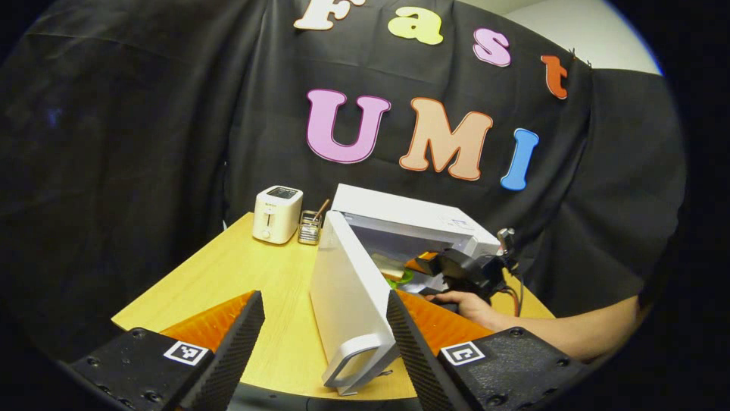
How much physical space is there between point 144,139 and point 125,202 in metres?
0.218

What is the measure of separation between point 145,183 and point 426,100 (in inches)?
39.49

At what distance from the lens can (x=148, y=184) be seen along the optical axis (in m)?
0.500

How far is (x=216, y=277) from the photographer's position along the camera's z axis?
1.569 feet

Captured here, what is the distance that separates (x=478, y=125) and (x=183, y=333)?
3.309 feet

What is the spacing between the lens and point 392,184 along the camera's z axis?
0.899 m

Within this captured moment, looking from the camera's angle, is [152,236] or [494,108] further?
[494,108]

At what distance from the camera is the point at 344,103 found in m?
0.813

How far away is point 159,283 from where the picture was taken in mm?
375

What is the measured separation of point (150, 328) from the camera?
253mm

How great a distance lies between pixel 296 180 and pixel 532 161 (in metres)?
1.014

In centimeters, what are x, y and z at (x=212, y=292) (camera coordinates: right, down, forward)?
(-32.8, 23.0, 43.0)

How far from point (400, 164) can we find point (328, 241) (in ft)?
1.797

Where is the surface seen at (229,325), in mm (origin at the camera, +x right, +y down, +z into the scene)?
(-64, 71, 94)

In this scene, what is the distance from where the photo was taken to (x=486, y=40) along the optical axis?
71.9cm

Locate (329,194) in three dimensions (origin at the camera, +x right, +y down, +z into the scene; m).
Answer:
(-0.134, -0.047, 0.916)

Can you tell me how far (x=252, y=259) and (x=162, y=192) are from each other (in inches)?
15.29

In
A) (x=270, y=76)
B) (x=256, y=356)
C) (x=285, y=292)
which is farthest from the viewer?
(x=270, y=76)

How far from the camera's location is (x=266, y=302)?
1.520 feet

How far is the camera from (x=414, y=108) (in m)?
0.815

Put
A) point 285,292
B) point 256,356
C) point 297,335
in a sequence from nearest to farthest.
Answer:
point 256,356, point 297,335, point 285,292

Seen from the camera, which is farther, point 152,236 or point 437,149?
point 437,149

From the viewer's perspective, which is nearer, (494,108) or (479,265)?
(479,265)
